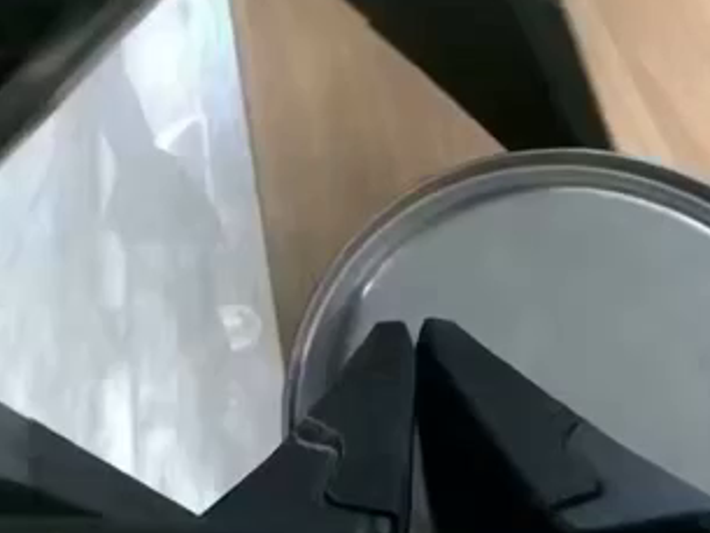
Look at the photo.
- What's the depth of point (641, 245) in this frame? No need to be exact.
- About 14 cm.
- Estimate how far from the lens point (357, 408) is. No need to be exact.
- About 8 cm.
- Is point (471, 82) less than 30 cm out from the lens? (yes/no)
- Yes.
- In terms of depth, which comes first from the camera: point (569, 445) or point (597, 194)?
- Should be point (569, 445).
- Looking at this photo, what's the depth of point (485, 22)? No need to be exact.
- Estimated at 12 cm.
